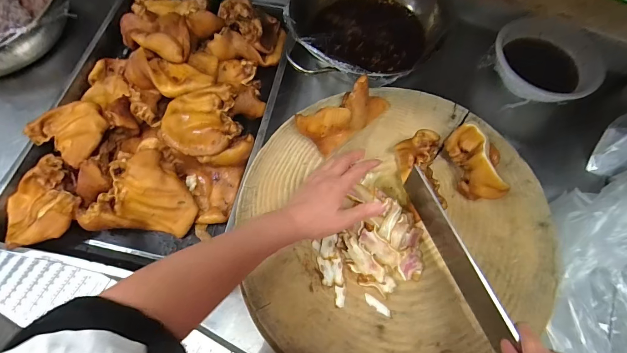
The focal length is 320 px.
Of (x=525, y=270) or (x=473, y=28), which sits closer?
(x=525, y=270)

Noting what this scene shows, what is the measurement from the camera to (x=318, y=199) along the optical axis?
1.326ft

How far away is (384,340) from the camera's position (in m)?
0.413

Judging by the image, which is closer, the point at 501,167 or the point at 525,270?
the point at 525,270

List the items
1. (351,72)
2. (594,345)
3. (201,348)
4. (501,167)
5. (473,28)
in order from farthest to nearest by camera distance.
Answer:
(201,348) → (473,28) → (351,72) → (501,167) → (594,345)

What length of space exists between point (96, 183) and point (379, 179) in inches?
17.77

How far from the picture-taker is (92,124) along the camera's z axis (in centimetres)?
52.7

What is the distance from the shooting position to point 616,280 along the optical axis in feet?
1.658

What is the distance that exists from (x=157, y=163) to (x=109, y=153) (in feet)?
0.368

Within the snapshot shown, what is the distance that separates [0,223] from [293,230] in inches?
19.48

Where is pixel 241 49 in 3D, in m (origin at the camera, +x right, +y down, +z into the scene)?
(-0.142, -0.250, 0.625)

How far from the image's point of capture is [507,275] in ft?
1.429

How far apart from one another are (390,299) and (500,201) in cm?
22.5

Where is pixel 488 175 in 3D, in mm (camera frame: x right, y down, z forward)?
(239, -2, 432)

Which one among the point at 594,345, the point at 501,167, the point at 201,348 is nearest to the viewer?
the point at 594,345

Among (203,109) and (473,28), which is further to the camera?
(473,28)

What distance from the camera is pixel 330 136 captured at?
1.563ft

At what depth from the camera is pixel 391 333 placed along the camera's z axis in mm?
416

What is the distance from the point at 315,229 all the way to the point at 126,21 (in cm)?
53.5

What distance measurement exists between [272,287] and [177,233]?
0.202 meters

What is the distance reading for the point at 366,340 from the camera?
41.1 cm

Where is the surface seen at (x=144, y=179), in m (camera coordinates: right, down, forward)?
(-0.280, 0.004, 0.524)

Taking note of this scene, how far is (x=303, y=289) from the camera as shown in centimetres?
43.4
